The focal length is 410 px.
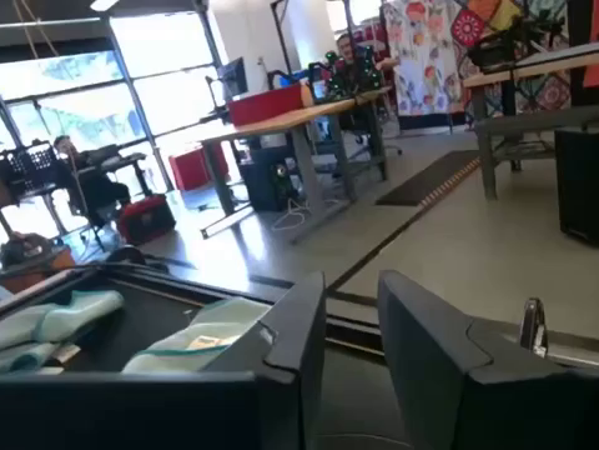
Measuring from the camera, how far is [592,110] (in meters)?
2.06

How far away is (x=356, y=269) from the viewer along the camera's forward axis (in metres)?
2.37

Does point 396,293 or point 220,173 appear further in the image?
point 220,173

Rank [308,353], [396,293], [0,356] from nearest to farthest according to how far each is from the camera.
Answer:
1. [308,353]
2. [396,293]
3. [0,356]

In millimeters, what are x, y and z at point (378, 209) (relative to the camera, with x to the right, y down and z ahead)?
(630, -123, 3178)

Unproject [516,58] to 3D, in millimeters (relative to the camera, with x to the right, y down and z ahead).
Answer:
(1445, -1110, 2602)

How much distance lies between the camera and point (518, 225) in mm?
2288

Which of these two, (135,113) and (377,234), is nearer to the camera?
(377,234)

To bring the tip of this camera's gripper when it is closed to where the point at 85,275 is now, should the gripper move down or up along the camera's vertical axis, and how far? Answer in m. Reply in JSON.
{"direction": "down", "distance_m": 0.073}

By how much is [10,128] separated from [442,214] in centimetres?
424.6

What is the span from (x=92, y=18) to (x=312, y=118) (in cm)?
363.8

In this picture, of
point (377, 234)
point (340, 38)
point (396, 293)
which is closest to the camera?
point (396, 293)

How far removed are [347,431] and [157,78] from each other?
18.258 ft

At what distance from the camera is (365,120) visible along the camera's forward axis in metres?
3.61

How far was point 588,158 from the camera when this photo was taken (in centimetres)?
170.6

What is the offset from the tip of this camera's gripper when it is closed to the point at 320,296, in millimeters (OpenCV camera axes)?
(-13, -3, -20)

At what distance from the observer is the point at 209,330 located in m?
0.44

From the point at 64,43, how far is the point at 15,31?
43.1cm

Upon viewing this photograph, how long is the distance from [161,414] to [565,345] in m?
1.69

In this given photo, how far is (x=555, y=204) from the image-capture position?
2.40m

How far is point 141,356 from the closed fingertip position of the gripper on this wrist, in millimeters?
353

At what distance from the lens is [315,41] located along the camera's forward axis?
4533mm

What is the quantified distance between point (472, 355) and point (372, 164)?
3.73m

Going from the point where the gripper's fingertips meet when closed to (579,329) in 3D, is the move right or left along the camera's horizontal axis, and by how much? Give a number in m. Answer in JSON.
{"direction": "right", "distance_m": 1.018}

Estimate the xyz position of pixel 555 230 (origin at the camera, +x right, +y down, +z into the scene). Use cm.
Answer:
(138.8, 3.0, 210.4)

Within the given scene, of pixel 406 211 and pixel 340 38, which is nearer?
pixel 406 211

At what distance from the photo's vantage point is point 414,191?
130.41 inches
